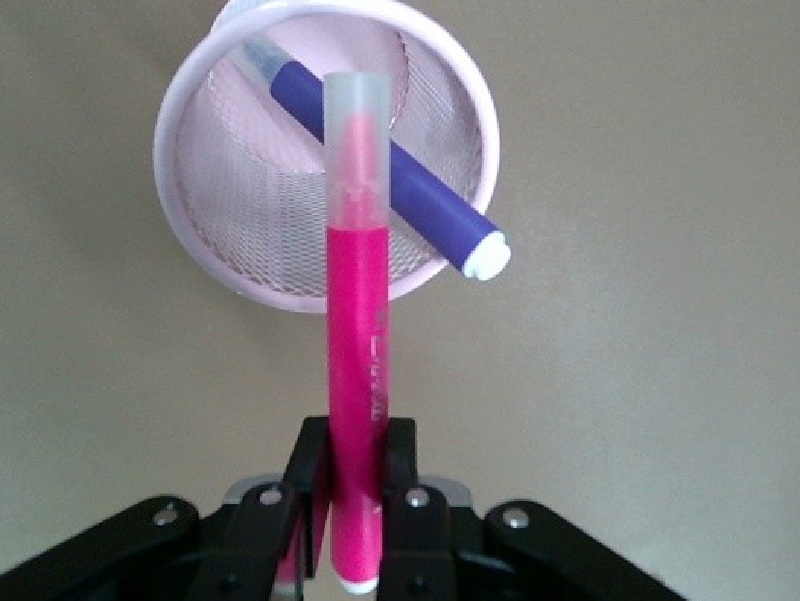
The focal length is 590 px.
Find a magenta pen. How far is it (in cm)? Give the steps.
Position in the image: (358, 315)
Edge pixels: (327, 333), (388, 333)
Span in the image = 388 - 327 = 61 px
Physical span ≈ 1.4 cm
Distance = focal length * physical span / span in the image = 590 * 1.4 / 61 = 13.5 cm
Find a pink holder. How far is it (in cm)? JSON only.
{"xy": [238, 216], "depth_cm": 19.0}
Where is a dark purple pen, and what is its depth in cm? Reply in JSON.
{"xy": [419, 193], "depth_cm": 15.5}
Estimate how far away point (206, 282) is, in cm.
27.2
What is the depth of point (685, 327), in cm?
36.0
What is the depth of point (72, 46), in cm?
21.1
